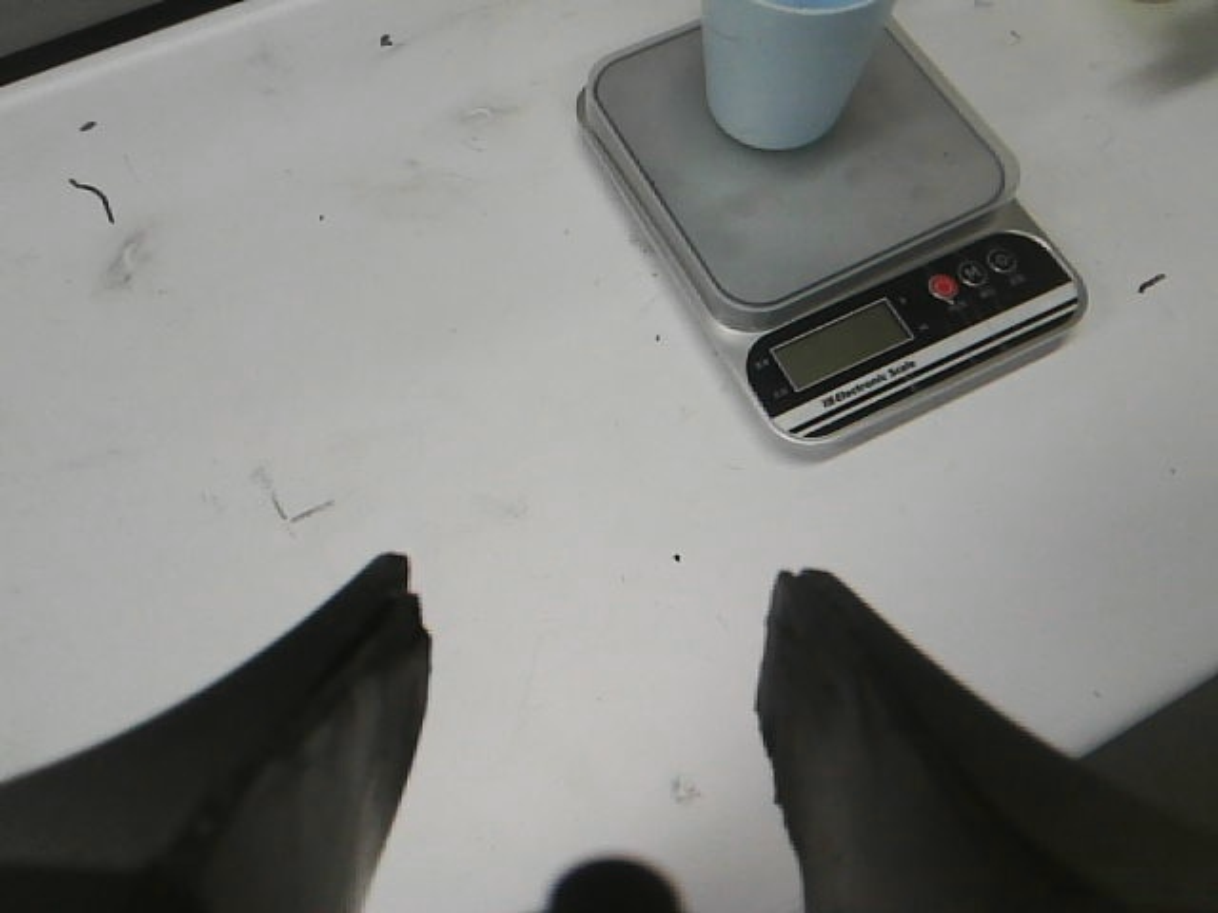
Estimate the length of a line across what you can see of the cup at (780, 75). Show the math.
Actual size ≈ 5.8 cm
Edge pixels: (707, 75), (859, 75)
Size in the image = 859 - 707 = 152 px
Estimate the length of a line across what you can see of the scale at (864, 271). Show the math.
Actual size ≈ 14.7 cm
Edge pixels: (683, 290), (973, 114)
Size in the image = √((973 - 683)² + (290 - 114)²) = 339 px
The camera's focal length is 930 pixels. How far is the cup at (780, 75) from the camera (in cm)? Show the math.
Depth = focal length · actual size / size in the image = 930 · 5.8 / 152 = 35.5 cm
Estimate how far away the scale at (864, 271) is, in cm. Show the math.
Depth = focal length · actual size / size in the image = 930 · 14.7 / 339 = 40.3 cm
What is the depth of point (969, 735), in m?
0.08
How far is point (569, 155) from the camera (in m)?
0.44
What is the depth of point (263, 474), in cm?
37.2
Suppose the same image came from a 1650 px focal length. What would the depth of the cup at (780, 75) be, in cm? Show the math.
Depth = focal length · actual size / size in the image = 1650 · 5.8 / 152 = 63.0 cm
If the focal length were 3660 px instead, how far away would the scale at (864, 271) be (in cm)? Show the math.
Depth = focal length · actual size / size in the image = 3660 · 14.7 / 339 = 158.7 cm
